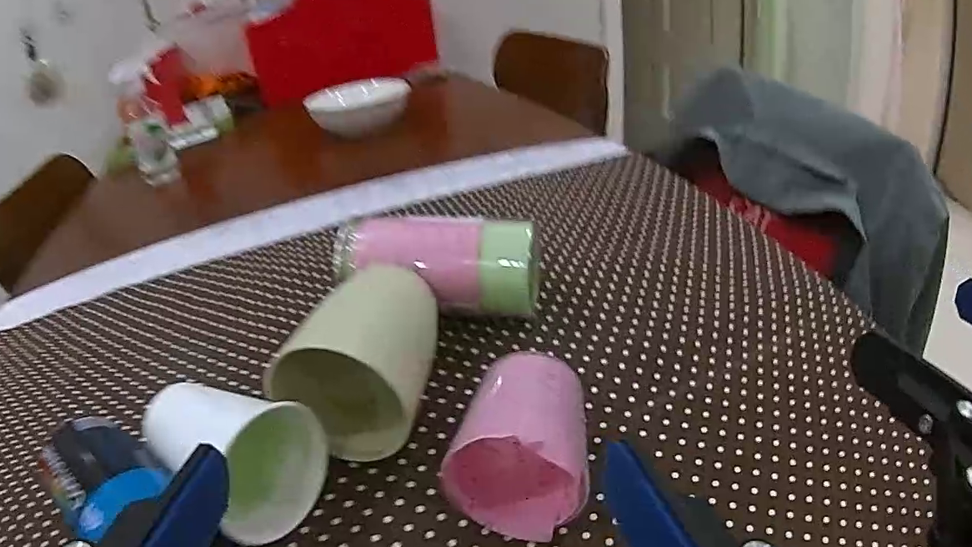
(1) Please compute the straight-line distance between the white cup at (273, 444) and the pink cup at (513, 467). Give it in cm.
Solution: About 12.1 cm
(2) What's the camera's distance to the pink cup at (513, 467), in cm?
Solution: About 22.8 cm
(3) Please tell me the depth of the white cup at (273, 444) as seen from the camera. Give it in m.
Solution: About 0.251 m
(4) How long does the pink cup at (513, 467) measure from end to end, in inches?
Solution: About 3.5 in
